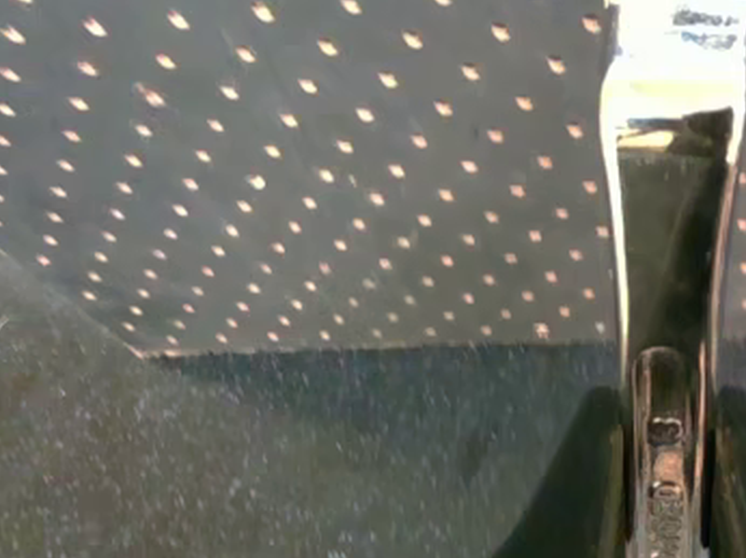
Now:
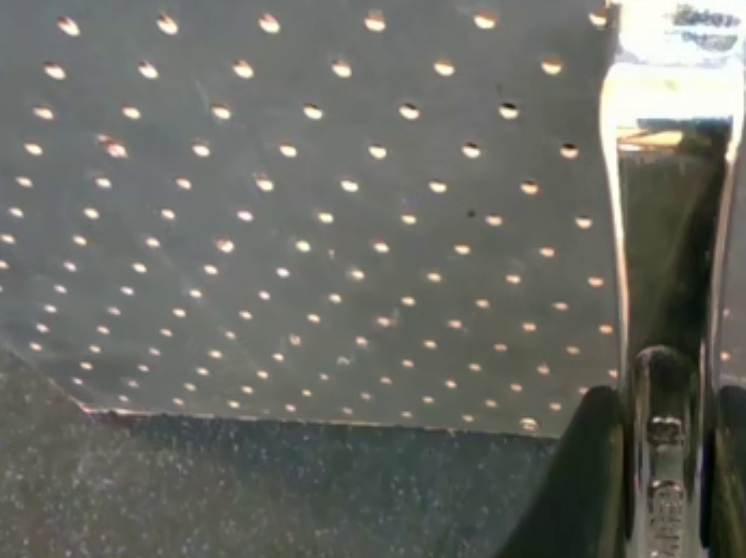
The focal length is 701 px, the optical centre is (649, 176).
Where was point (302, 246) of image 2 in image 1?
[326, 177]
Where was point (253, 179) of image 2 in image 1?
[278, 116]
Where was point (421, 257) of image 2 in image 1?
[433, 177]
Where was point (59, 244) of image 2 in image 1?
[106, 193]
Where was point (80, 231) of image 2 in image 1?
[126, 179]
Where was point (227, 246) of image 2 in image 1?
[258, 183]
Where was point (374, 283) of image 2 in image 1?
[392, 206]
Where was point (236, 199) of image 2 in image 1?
[263, 136]
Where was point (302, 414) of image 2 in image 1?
[336, 341]
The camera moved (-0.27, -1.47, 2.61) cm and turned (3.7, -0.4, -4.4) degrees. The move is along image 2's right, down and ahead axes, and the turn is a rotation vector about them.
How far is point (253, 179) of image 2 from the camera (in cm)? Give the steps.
Same point in image 1: (278, 116)
Lens distortion: small
Without the rotation = (278, 116) rotated by (-3.7, 0.4, 4.4) degrees = (290, 134)
Disparity in y = 134 − 179 = -45 px
Pixels from centre = 134 − 176 = -42 px
Depth = (focal length × move down − pixels from centre × move ahead) ÷ disparity = (701 × (-1.47) − (-42) × 2.61) ÷ (-45) = (-1030.47 − (-109.62)) ÷ (-45) = -920.85 ÷ (-45) = 20.5 cm
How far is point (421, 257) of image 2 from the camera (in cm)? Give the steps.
Same point in image 1: (433, 177)
Lens distortion: small
Without the rotation = (433, 177) rotated by (-3.7, 0.4, 4.4) degrees = (437, 206)
Disparity in y = 206 − 257 = -51 px
Pixels from centre = 206 − 176 = 30 px
Depth = (focal length × move down − pixels from centre × move ahead) ÷ disparity = (701 × (-1.47) − 30 × 2.61) ÷ (-51) = (-1030.47 − 78.3) ÷ (-51) = -1108.77 ÷ (-51) = 21.7 cm
